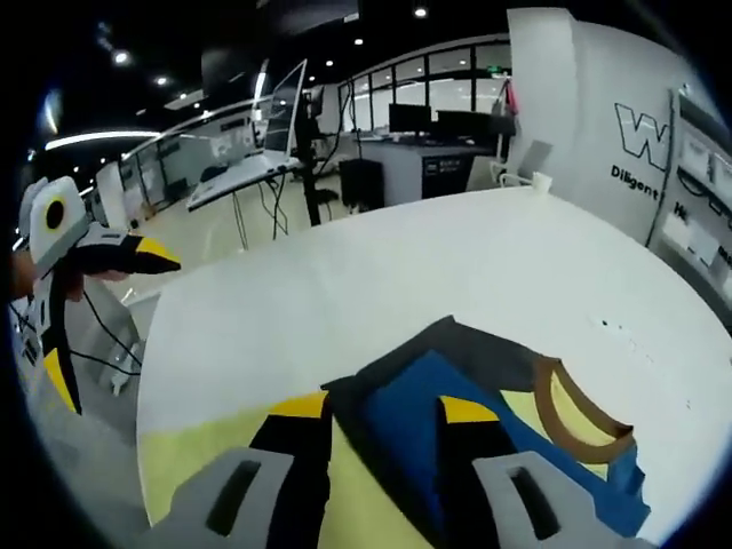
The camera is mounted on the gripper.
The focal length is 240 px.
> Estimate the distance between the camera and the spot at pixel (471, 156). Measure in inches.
75.7 in
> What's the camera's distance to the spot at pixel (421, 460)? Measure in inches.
5.5 in
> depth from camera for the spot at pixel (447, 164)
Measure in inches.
74.8 in
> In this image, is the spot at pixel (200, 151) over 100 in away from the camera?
yes
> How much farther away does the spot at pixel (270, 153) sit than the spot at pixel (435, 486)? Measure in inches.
17.0 in
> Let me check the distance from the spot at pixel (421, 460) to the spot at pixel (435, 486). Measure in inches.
0.9 in
